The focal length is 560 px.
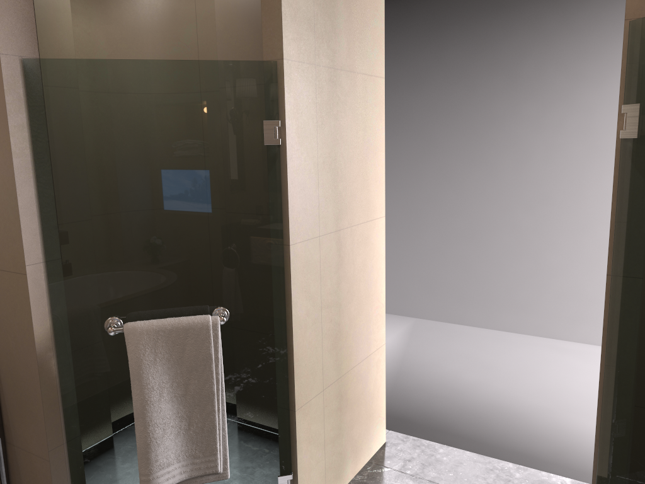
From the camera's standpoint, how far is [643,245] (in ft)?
12.9

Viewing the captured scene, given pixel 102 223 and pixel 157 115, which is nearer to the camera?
pixel 102 223

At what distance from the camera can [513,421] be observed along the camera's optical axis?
120 inches

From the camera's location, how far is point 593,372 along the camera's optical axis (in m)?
3.65

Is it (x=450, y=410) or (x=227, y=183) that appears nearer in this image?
(x=450, y=410)

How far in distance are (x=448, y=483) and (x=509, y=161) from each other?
253cm

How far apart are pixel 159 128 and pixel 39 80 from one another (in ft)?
3.79

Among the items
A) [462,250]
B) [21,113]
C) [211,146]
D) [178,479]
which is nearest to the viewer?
[21,113]

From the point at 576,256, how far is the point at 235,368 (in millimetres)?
2962

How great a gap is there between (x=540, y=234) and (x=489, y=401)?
4.88ft

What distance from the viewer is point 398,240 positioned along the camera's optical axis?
4.78 m

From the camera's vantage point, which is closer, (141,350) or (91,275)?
(141,350)

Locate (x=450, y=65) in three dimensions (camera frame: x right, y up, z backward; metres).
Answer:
(0.99, 1.36, -4.31)

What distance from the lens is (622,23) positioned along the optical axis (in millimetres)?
3687

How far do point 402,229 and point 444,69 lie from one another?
1330 millimetres

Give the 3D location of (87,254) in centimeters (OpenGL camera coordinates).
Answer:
(-191, -10, -453)

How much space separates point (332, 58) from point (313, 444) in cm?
151

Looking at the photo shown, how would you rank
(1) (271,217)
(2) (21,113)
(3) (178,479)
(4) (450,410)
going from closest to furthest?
(2) (21,113) < (3) (178,479) < (4) (450,410) < (1) (271,217)

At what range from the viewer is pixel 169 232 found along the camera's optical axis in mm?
5062

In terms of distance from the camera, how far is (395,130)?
15.2 feet

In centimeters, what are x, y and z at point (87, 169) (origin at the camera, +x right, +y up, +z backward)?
(-198, 61, -471)

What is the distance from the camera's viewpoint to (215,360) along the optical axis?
1.90 metres

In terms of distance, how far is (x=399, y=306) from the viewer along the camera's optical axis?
4883mm
